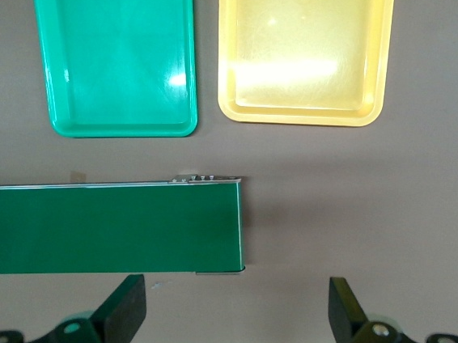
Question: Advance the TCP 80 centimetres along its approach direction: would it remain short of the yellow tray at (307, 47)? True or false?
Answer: false

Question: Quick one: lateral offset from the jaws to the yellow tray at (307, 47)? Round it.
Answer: From here, 9 centimetres right.

